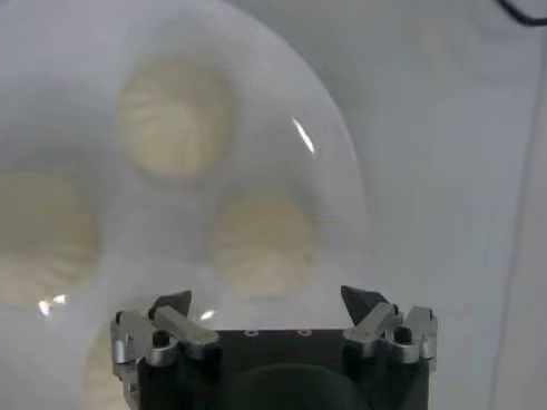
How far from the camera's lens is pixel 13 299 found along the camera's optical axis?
0.227 m

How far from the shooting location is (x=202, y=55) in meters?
0.253

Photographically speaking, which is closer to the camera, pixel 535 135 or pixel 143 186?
pixel 143 186

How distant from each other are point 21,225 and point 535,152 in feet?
1.439

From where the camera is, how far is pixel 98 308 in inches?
9.60

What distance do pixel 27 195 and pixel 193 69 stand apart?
5.35 inches

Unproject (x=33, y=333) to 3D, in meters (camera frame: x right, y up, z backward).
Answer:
(-0.157, -0.084, -0.231)

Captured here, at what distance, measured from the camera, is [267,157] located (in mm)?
276

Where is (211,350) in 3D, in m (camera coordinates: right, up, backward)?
(-0.026, -0.060, -0.150)

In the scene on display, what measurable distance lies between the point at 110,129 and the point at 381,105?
0.693ft

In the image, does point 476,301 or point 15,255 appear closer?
point 15,255

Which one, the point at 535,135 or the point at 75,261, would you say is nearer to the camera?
the point at 75,261

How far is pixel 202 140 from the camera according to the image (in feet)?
0.851

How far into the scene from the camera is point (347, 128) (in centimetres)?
29.6

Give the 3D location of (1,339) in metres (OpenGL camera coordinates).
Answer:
(-0.175, -0.086, -0.226)

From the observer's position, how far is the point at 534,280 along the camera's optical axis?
1.222ft

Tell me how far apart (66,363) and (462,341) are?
0.333 m

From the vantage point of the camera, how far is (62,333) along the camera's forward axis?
0.237m

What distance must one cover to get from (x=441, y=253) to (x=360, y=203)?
97mm

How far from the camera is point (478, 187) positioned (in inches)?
13.76

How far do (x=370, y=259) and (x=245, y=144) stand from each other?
14.1cm
